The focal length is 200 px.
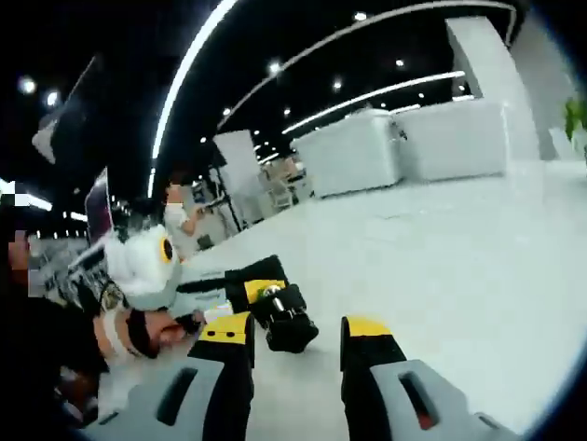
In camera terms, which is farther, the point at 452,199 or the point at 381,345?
the point at 452,199

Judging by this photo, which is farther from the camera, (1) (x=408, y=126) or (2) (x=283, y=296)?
(1) (x=408, y=126)

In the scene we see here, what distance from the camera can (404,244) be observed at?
23.2cm

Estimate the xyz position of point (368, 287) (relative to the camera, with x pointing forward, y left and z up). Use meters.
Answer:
(0.183, -0.077, -0.069)

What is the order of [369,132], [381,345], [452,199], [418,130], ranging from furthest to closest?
[369,132] > [418,130] > [452,199] > [381,345]

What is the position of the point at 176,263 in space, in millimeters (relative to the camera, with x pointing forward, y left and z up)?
(194, 135, -49)

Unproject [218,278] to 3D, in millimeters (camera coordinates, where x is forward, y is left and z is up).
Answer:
(213, 89, -68)

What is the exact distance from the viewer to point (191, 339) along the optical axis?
18.5cm

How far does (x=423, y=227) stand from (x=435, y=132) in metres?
0.397

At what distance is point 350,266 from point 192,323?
0.206 m

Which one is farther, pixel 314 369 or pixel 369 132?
pixel 369 132

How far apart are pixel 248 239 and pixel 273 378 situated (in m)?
0.519

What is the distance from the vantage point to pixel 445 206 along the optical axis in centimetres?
28.6

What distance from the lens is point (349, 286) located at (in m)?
0.198

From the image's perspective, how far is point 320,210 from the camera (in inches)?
25.80

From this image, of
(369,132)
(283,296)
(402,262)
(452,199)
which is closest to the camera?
(283,296)

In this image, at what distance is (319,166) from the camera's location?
2.635ft

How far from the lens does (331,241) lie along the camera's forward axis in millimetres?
347

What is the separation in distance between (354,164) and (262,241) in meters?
0.439

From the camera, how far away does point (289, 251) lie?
37.5 centimetres

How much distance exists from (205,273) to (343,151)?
641mm

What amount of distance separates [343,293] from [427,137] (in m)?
0.555

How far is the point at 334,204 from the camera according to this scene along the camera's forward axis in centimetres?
66.8
